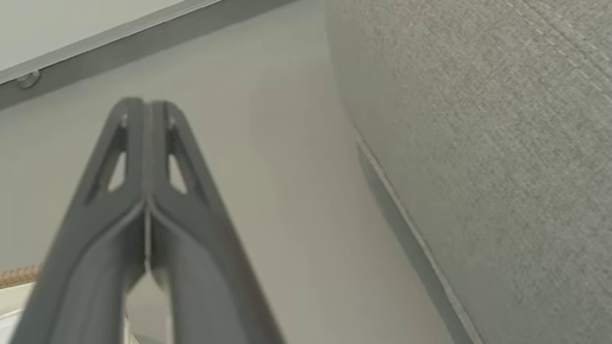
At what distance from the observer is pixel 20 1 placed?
628 mm

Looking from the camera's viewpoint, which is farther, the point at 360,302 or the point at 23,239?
the point at 23,239

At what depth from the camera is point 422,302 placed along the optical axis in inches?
21.43

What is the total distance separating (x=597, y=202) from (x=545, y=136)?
1.17 inches

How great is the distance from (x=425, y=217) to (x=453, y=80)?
11.8cm

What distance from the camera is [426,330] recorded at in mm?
531

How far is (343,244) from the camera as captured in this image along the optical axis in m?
0.582

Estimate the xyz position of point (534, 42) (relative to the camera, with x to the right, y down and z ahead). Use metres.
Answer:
(0.089, -0.053, 0.262)

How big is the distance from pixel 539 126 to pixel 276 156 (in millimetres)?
407

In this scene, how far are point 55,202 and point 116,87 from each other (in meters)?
0.184

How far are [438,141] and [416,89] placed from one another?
0.028m

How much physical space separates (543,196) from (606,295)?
0.039 meters

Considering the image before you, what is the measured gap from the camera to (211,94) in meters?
0.714

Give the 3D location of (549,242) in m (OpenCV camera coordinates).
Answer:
(0.090, 0.025, 0.267)

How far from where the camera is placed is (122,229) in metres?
0.075

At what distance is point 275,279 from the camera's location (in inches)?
22.45

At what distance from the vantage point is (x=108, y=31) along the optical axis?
706 mm

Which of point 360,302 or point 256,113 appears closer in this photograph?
point 360,302

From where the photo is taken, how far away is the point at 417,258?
1.869ft

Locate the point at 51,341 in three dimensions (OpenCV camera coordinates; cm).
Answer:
(-2.7, 1.9, 6.1)
